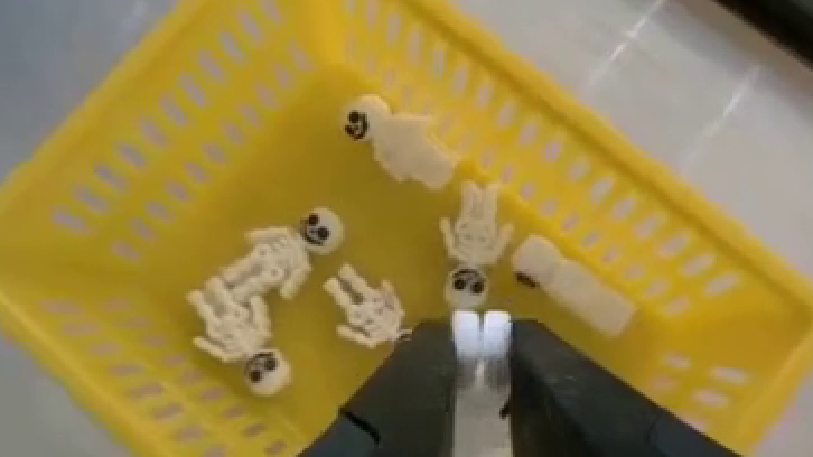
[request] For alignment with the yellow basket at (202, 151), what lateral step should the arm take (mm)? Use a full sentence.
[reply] Measured sideways from the fingers, the position of the yellow basket at (202, 151) is 70mm left.
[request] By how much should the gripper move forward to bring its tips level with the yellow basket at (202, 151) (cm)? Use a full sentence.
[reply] Looking down the gripper's axis, the fingertips are behind the yellow basket at (202, 151) by 9.1cm.
